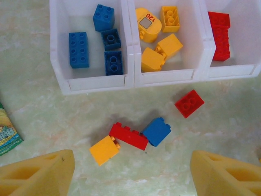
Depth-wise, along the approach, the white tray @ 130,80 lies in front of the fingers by 0.179 m.
